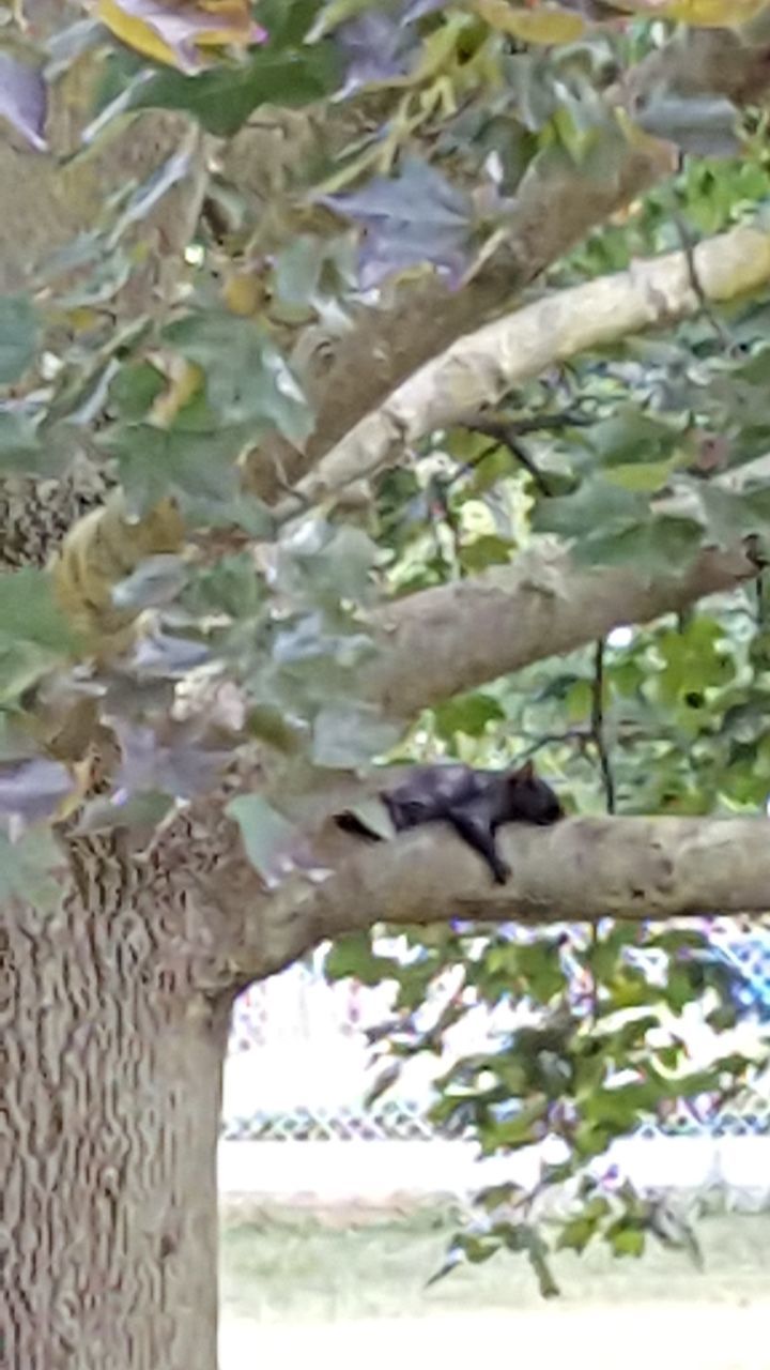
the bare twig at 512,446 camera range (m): 4.09
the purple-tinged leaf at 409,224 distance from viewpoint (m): 2.42
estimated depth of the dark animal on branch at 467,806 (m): 3.71
